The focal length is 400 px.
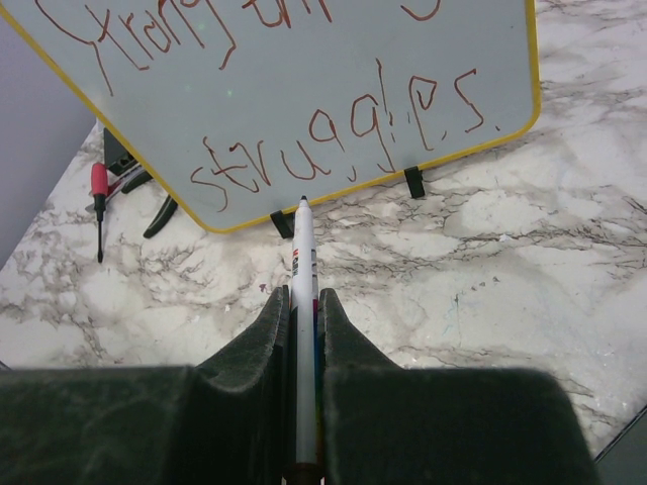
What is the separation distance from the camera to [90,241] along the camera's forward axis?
57.2cm

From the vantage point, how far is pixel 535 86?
1.023ft

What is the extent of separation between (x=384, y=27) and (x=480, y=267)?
0.201 meters

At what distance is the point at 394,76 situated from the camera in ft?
1.015

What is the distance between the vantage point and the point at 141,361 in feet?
1.438

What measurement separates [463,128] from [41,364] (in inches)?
22.51

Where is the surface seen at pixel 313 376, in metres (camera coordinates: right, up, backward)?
(-0.003, -0.035, -0.106)

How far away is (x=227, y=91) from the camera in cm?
32.1

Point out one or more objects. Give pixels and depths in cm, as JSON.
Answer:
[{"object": "whiteboard", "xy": [303, 91], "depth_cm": 32.0}, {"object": "red-handled screwdriver", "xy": [99, 192], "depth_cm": 57.5}, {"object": "white marker", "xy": [303, 273], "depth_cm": 15.2}]

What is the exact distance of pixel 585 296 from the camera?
0.289 m

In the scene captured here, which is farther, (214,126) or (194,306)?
(194,306)

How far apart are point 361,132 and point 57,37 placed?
245 millimetres

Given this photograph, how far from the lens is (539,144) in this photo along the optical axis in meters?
0.354

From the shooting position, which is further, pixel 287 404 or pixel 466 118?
pixel 466 118

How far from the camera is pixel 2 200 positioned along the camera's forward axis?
66.3cm

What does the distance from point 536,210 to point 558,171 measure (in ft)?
0.137

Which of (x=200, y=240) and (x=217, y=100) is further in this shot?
(x=200, y=240)

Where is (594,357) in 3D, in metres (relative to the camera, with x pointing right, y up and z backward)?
(0.186, -0.077, -0.271)
